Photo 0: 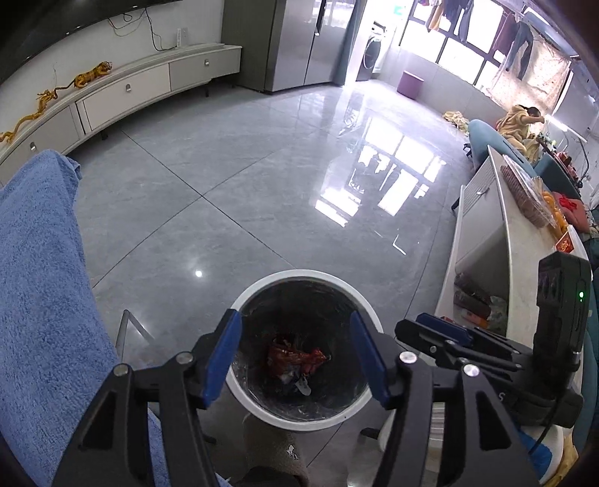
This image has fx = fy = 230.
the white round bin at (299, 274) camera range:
36.8 cm.
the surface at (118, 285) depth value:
53.5 cm.
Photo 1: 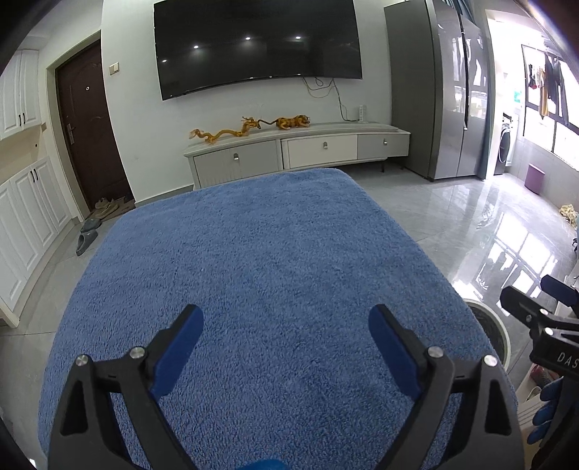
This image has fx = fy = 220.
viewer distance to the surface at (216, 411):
14.1 cm.
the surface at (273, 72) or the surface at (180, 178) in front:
The surface at (273, 72).
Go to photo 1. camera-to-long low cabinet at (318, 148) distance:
148.0 cm.
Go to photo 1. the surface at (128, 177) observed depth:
139.1 cm.
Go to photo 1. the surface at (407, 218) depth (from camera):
117.0 cm.
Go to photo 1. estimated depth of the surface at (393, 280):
23.9 cm.
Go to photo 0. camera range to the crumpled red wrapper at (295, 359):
43.0 cm.
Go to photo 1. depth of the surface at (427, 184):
153.3 cm.
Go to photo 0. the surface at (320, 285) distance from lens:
37.9 cm.
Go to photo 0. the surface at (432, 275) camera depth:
74.9 cm.
